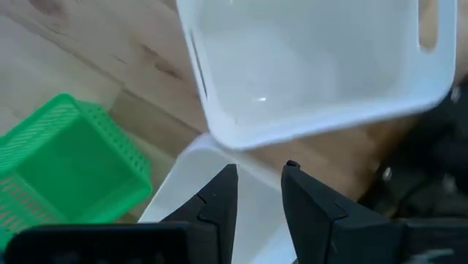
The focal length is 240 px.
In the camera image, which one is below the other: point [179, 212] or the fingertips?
point [179, 212]
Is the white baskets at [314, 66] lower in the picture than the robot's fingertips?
no
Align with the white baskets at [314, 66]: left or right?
right
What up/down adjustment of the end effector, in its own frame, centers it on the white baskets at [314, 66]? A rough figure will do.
up 0.03 metres
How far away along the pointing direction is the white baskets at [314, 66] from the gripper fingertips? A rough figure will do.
0.17 metres
